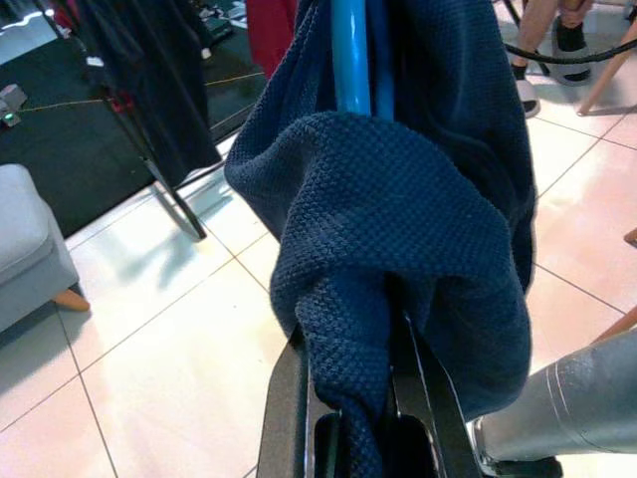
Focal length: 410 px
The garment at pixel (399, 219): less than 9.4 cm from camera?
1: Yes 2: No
1
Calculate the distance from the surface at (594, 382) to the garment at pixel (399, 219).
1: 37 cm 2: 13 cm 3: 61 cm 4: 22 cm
1
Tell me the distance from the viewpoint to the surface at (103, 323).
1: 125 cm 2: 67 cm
1
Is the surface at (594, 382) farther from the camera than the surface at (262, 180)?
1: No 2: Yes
2
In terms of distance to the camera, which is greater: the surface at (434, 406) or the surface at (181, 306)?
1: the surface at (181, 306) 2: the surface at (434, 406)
1
